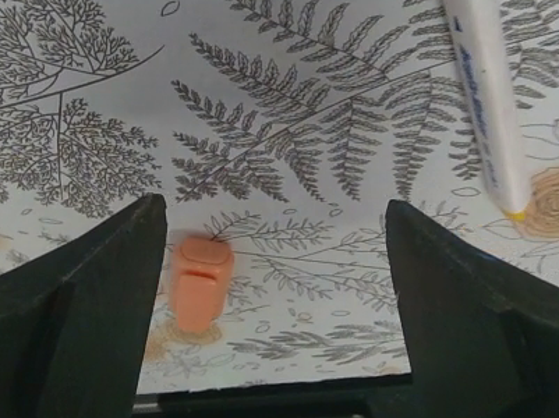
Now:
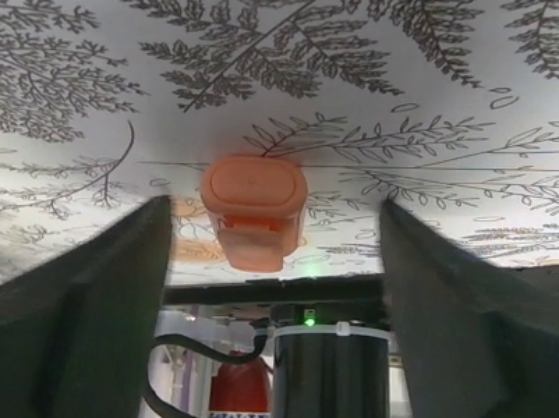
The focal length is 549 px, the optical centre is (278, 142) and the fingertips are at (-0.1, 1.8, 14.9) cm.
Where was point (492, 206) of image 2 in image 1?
[341, 299]
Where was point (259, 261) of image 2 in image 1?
[201, 318]
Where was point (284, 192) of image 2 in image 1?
[221, 259]
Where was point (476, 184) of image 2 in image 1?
[329, 276]
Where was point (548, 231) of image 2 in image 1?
[378, 330]
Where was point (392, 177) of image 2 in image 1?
[282, 266]
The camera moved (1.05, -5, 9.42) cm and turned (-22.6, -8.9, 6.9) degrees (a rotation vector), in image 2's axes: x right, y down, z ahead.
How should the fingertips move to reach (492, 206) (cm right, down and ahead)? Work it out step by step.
In image 1: (341, 299)
Lens distortion: small
Without the rotation = (341, 299) rotated by (22.6, 8.9, -6.9) degrees = (433, 66)
Disparity in y = 66 - 206 = -140 px
Pixels from centre = 66 - 142 = -76 px
Depth = (focal length * move down - pixels from centre * move ahead) / disparity = (549 * (-5) - (-76) * 9.42) / (-140) = (-2745 - (-715.92)) / (-140) = -2029.08 / (-140) = 14.5 cm
Right of the camera = (x - centre x) * depth / focal length = (492 - 278) * 14.5 / 549 = 5.7 cm
Down from the camera = (y - centre y) * depth / focal length = (206 - 142) * 14.5 / 549 = 1.7 cm
Offset = (right, down, depth) - fingertips = (5.7, 1.7, 14.5) - (-0.1, 1.8, 14.9) = (5.8, -0.1, -0.4) cm
Would closing now pinch that exact spot? no
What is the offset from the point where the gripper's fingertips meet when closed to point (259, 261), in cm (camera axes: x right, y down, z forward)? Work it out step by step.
In image 1: (201, 318)
Lens distortion: small
Without the rotation = (201, 318) rotated by (22.6, 8.9, -6.9) degrees = (297, 98)
Disparity in y = 98 - 261 = -163 px
Pixels from centre = 98 - 142 = -44 px
Depth = (focal length * move down - pixels from centre * move ahead) / disparity = (549 * (-5) - (-44) * 9.42) / (-163) = (-2745 - (-414.48)) / (-163) = -2330.52 / (-163) = 14.3 cm
Right of the camera = (x - centre x) * depth / focal length = (259 - 278) * 14.3 / 549 = -0.5 cm
Down from the camera = (y - centre y) * depth / focal length = (261 - 142) * 14.3 / 549 = 3.1 cm
Offset = (right, down, depth) - fingertips = (-0.5, 3.1, 14.3) - (-0.1, 1.8, 14.9) = (-0.4, 1.3, -0.6) cm
Would closing now pinch that exact spot? yes
